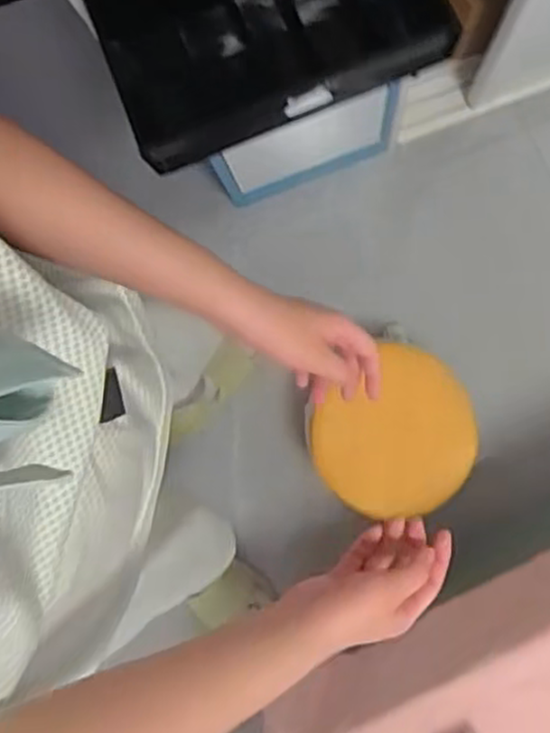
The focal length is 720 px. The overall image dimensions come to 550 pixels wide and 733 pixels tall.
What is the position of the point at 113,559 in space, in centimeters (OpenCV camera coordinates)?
(-10.9, 12.3, 57.4)

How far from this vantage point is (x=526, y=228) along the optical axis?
4.602ft

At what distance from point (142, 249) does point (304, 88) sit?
0.893ft

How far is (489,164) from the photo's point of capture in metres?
1.383

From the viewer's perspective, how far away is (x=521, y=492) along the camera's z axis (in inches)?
56.86

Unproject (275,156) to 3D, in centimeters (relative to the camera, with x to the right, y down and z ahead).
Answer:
(0.2, -39.1, 127.3)

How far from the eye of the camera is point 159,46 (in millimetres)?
658

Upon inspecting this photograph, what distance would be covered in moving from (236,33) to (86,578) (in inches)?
19.38

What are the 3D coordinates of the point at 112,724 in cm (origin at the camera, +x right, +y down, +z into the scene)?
(-8.0, 17.5, 44.9)

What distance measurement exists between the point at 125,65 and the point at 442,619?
0.738m

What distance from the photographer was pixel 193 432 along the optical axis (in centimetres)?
135.4

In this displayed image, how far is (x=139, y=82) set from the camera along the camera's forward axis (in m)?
0.662

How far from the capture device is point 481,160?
1.382 m

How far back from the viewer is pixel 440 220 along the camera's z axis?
4.705ft

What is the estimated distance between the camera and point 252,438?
134.4cm

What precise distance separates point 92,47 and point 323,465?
0.983 m

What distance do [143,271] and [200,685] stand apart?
0.240m
